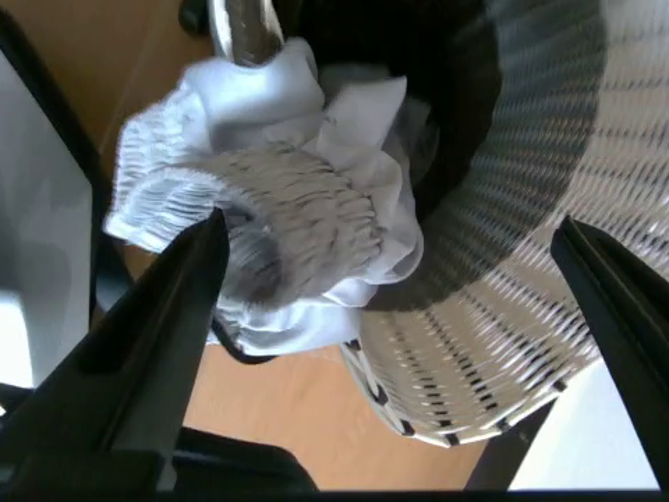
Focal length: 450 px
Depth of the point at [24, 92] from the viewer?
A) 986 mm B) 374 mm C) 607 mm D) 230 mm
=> B)
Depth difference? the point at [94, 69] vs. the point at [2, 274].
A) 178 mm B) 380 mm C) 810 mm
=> A)
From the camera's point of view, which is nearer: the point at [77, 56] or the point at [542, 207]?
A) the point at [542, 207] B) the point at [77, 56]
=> A)
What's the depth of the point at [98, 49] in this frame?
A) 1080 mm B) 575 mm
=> B)
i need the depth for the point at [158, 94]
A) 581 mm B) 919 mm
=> A)
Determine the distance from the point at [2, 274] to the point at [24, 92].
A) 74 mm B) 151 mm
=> B)
